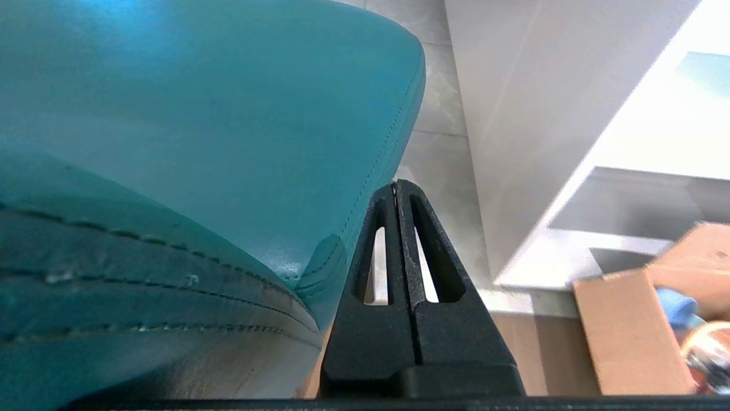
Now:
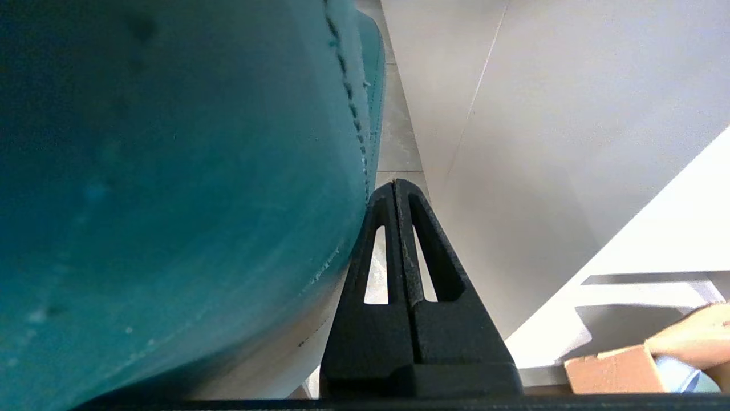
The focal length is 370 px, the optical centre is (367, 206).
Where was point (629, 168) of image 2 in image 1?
[628, 70]
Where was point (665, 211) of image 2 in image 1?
[649, 93]
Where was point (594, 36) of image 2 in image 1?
out of view
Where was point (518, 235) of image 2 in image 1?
[542, 157]
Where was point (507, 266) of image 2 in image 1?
[530, 186]
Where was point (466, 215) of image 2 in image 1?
[499, 158]
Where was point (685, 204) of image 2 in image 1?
[662, 83]
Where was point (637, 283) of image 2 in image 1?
[651, 234]
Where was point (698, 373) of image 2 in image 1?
[692, 300]
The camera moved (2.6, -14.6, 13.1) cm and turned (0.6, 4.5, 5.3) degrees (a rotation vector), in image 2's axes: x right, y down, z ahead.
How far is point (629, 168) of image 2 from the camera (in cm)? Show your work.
Match in image 1: (628, 70)
Lens distortion: small
Without the rotation = (628, 70) rotated by (-0.6, -4.5, -5.3) degrees = (573, 60)
Parallax in y = 60 - 168 = -108 px
Pixels from centre = 60 - 206 = -146 px
Depth = (focal length * move down - pixels from centre * move ahead) / parallax = (370 * (-14.6) - (-146) * 13.1) / (-108) = (-5402 - (-1912.6)) / (-108) = -3489.4 / (-108) = 32.3 cm
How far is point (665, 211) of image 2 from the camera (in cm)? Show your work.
Match in image 1: (649, 93)
Lens distortion: small
Without the rotation = (649, 93) rotated by (-0.6, -4.5, -5.3) degrees = (594, 80)
Parallax in y = 80 - 211 = -131 px
Pixels from centre = 80 - 206 = -126 px
Depth = (focal length * move down - pixels from centre * move ahead) / parallax = (370 * (-14.6) - (-126) * 13.1) / (-131) = (-5402 - (-1650.6)) / (-131) = -3751.4 / (-131) = 28.6 cm
